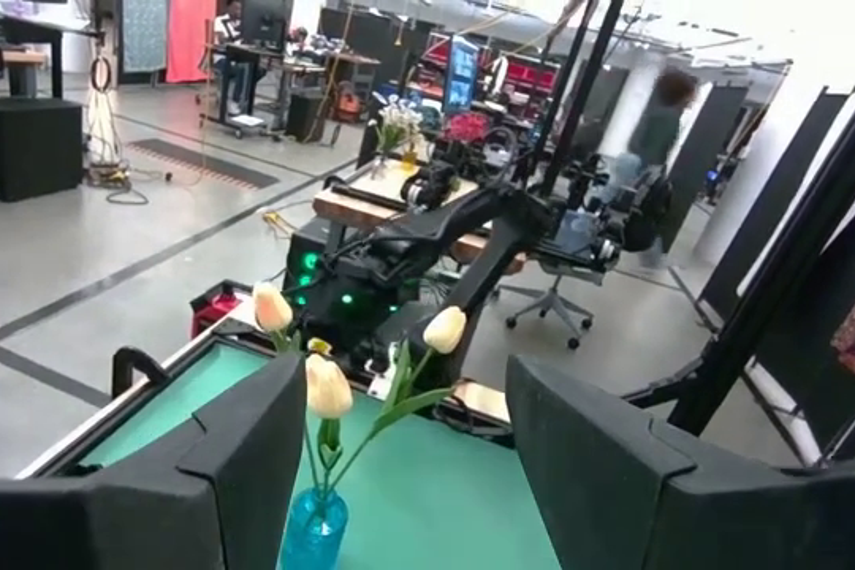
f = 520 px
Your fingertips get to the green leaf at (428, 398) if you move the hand 2 inches to the right, 9 inches down and 14 inches forward.
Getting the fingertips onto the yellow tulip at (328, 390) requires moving 2 inches to the left, 6 inches down and 9 inches forward.
